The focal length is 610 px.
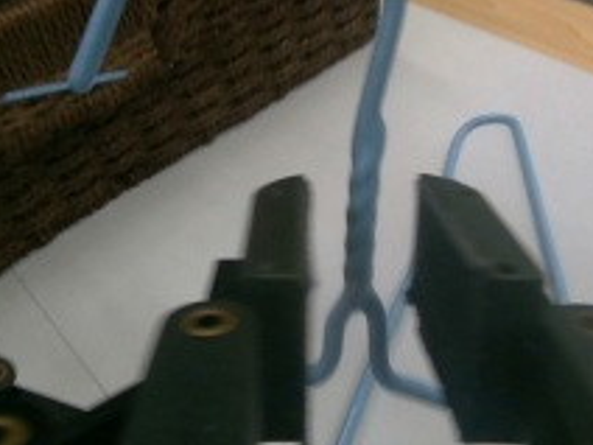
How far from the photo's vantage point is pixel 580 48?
0.384 m

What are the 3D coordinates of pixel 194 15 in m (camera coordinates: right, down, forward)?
(-0.047, -0.096, 0.277)

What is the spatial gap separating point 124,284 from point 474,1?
12.54 inches

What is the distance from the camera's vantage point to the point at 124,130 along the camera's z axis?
11.56 inches

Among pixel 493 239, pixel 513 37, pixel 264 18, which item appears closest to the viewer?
pixel 493 239

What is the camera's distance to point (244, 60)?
0.319 m

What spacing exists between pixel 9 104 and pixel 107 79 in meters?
0.043

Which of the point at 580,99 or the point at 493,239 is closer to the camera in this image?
the point at 493,239

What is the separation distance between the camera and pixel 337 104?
0.341 meters

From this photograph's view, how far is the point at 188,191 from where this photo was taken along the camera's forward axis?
1.014ft

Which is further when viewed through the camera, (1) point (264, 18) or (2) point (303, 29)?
(2) point (303, 29)

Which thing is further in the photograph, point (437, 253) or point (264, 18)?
point (264, 18)

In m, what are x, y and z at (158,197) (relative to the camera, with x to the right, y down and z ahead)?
(-0.070, -0.013, 0.309)

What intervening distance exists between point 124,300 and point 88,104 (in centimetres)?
8.7

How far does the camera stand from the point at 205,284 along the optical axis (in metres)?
0.272

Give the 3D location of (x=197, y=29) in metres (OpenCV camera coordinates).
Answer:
(-0.047, -0.091, 0.283)

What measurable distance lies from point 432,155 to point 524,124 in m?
0.054

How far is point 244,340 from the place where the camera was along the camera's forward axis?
0.068 m

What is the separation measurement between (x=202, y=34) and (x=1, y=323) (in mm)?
160

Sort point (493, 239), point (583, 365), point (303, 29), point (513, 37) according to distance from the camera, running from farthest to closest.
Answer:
point (513, 37)
point (303, 29)
point (493, 239)
point (583, 365)

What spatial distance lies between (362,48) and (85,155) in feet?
0.594

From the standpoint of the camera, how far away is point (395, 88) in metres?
0.346

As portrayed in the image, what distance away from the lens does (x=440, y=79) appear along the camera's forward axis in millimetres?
346
